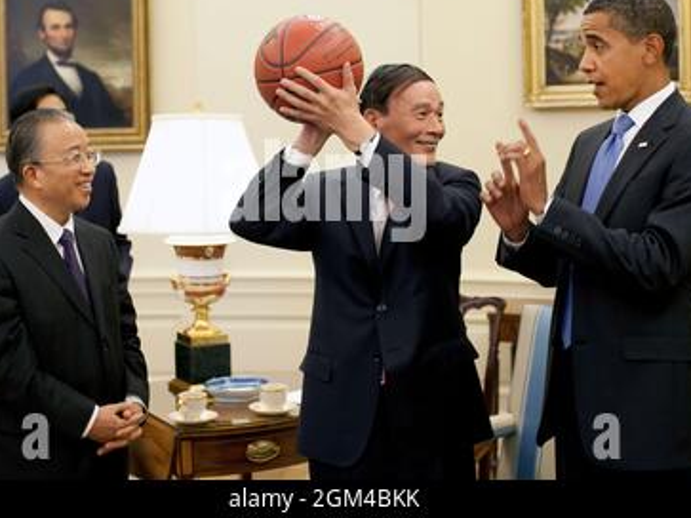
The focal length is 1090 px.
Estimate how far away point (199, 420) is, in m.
3.841
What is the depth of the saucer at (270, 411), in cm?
393.0
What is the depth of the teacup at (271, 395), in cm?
394.9
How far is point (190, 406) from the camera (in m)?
3.844
